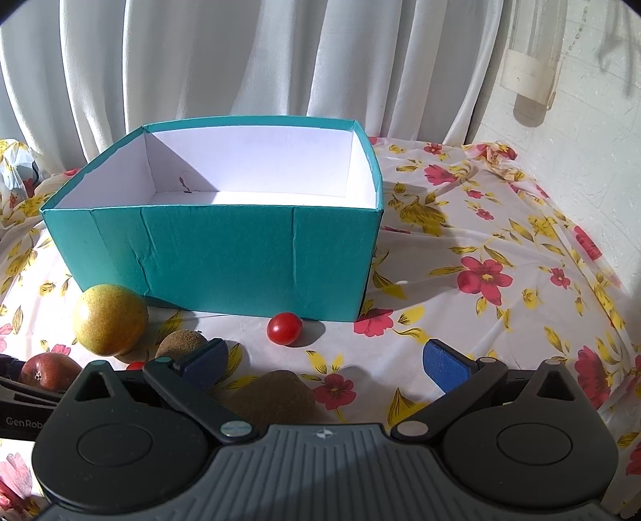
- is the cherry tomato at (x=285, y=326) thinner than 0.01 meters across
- nope
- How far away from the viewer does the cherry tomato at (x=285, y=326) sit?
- 21.8 centimeters
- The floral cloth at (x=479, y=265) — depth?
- 31.6 centimeters
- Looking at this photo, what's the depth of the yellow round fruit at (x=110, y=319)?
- 17.5 centimeters
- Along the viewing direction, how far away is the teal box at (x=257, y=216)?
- 17.4 centimeters
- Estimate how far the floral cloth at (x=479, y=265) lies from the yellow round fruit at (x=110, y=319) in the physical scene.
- 36.7 centimeters
